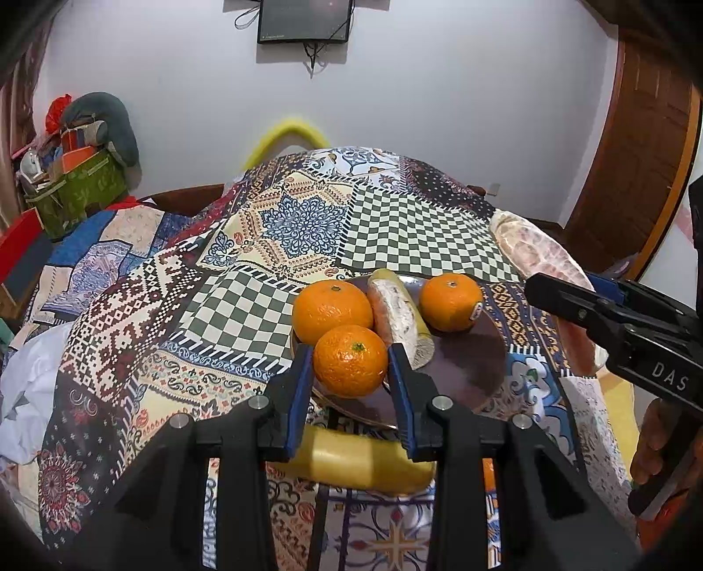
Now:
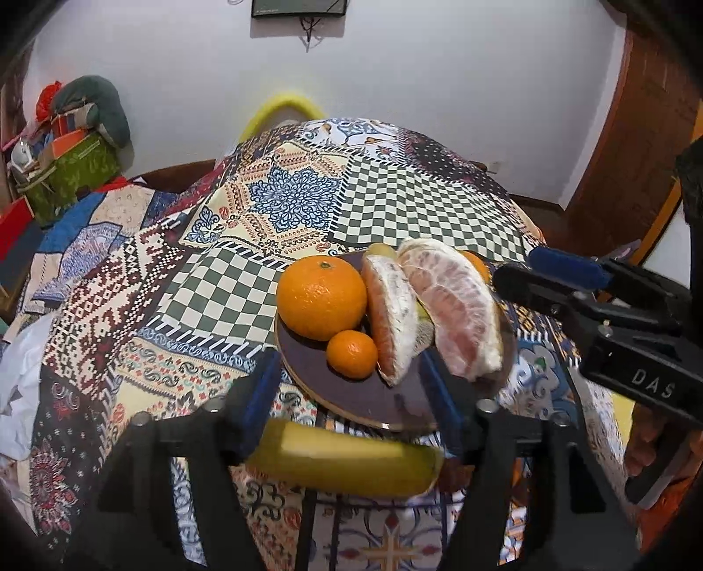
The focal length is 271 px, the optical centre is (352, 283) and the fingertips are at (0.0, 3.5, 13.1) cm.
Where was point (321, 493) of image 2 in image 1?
[332, 490]
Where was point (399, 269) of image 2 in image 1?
[401, 292]
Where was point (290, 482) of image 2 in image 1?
[305, 480]
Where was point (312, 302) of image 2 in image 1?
[325, 320]
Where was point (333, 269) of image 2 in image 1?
[343, 291]
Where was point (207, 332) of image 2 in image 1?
[227, 347]
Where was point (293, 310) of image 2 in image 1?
[308, 327]
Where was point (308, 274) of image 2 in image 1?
[321, 296]
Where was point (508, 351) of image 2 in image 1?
[501, 363]
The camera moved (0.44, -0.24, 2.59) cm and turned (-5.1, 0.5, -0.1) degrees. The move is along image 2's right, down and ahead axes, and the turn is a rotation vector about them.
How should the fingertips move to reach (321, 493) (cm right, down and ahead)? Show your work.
Match in image 1: (332, 490)
Lens distortion: noticeable, but triangulation still works here
With the camera's turn undone = (332, 490) rotated by (5.1, -0.5, 0.1) degrees = (331, 454)
Shift in y = 454 - 493 = -39 px
Pixels from centre = 454 - 283 = 171 px
Depth = (focal length × move down - pixels from centre × move ahead) / shift = (271 × (-0.24) - 171 × 2.59) / (-39) = (-65.04 - 442.89) / (-39) = -507.93 / (-39) = 13.0 cm
Right of the camera ≈ -1.9 cm
Down from the camera ≈ 13.1 cm
Offset = (right, down, depth) - fingertips = (-1.9, 13.1, 13.0) - (0.0, 3.5, 13.1) = (-1.9, 9.6, -0.1) cm
Is that point where the fingertips would close? no
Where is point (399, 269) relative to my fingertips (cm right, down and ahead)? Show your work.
Match in image 1: (401, 292)
Lens distortion: small
With the camera's turn undone = (401, 292) rotated by (5.1, -0.5, 0.1) degrees = (399, 268)
Shift in y = 268 - 269 = -1 px, too small to triangulate
Depth by eye ≈ 18.3 cm
Right of the camera = (x - centre x) × depth / focal length = (399 - 352) × 18.3 / 271 = 3.2 cm
Down from the camera = (y - centre y) × depth / focal length = (269 - 283) × 18.3 / 271 = -0.9 cm
Offset = (right, down, depth) - fingertips = (3.2, -0.9, 18.3) - (0.0, 3.5, 13.1) = (3.2, -4.4, 5.2) cm
Is that point where the fingertips would close? no
